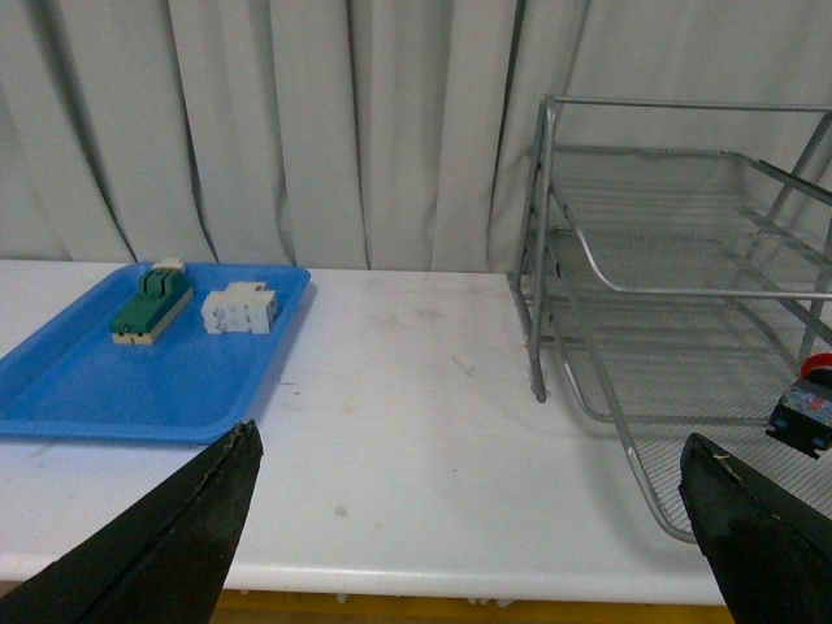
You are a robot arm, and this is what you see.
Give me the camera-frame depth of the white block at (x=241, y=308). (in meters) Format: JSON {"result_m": 0.574}
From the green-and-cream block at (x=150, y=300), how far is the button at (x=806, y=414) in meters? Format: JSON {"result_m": 0.616}
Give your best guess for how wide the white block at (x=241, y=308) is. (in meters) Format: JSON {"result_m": 0.082}
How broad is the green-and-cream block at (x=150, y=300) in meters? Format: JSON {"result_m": 0.052}
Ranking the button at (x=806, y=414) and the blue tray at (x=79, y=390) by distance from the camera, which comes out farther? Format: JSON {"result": "blue tray"}
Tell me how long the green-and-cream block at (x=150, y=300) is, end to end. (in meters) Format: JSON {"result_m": 0.112}
